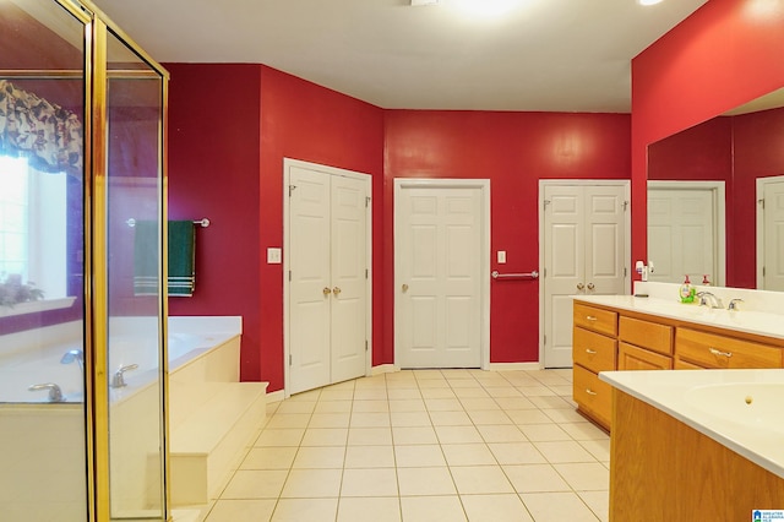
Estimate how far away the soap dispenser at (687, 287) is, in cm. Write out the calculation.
Opposite edges: (687, 274), (685, 303)
Physical span: about 17.9 cm
Span in pixels = sqrt((687 - 685)^2 + (303 - 274)^2) = 29 px
Focal length: about 400 px
Distance from the camera = focal length * physical span / span in pixels = 400 * 17.9 / 29 = 246.9 cm
